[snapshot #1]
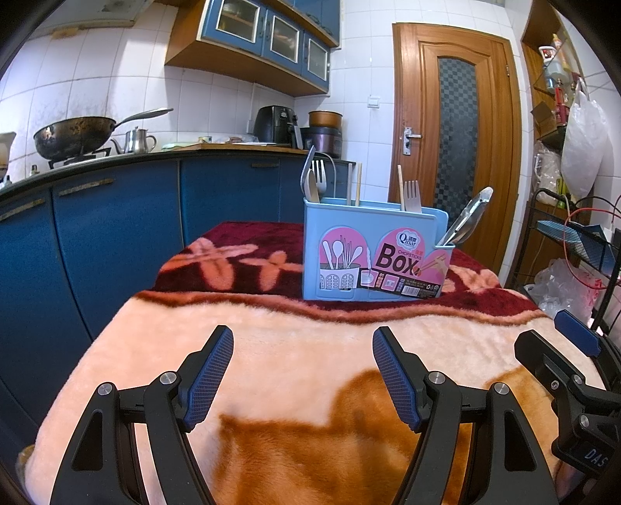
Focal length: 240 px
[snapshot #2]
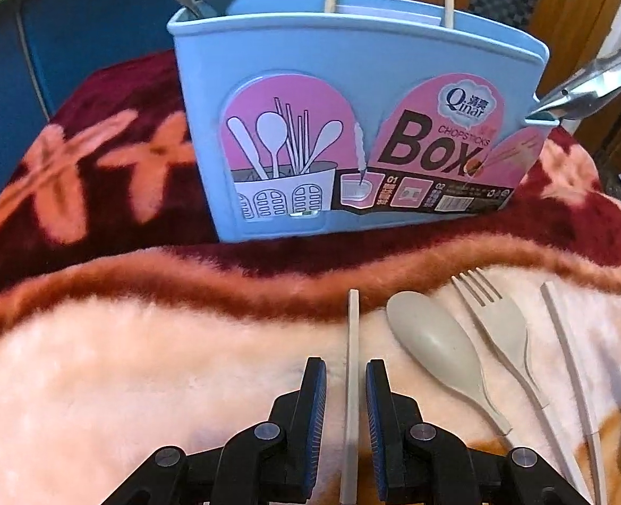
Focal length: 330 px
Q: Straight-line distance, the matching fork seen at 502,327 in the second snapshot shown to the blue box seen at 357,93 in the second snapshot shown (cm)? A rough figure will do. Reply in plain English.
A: They're about 12 cm apart.
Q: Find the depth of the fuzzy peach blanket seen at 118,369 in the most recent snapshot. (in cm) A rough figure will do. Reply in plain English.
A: I'd say 12 cm.
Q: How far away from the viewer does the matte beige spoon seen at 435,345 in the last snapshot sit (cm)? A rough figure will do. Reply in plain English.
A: Depth: 13 cm.
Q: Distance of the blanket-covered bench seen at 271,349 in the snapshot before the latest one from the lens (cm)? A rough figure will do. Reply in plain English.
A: Looks like 19 cm.
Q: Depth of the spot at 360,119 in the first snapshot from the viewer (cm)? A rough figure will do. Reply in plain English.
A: It's 139 cm away.
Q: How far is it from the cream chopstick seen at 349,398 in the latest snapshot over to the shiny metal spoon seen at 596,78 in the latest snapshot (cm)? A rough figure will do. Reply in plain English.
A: Close to 21 cm.
